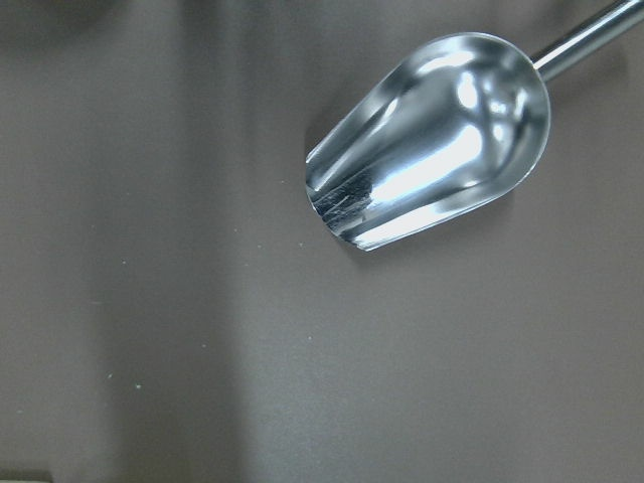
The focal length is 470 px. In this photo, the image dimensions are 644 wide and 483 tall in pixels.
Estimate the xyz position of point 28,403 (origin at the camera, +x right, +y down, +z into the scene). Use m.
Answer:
(-0.197, 0.109, 0.309)

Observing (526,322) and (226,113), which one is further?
(526,322)

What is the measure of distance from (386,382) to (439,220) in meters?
0.120

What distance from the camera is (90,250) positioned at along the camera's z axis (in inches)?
11.96

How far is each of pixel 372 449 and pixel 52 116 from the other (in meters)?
0.307

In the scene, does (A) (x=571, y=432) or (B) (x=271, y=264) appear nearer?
(B) (x=271, y=264)

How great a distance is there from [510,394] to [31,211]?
1.133 feet

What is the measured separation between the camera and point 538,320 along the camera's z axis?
0.323m

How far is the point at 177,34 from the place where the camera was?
0.297m

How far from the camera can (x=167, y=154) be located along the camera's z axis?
0.990 ft

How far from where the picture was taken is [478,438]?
328mm

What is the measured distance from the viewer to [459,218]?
1.033 ft

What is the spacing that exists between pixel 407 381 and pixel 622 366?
15.5 cm

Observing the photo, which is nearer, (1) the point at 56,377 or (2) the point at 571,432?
(1) the point at 56,377

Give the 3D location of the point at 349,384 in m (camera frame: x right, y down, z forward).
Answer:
(0.018, 0.100, 0.320)

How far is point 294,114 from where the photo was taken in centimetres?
30.4

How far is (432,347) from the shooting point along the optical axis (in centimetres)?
32.1

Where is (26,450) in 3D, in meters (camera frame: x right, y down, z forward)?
(-0.200, 0.142, 0.312)

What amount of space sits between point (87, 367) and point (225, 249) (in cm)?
12.2

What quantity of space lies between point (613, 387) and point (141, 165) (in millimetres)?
360

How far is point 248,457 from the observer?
1.050ft
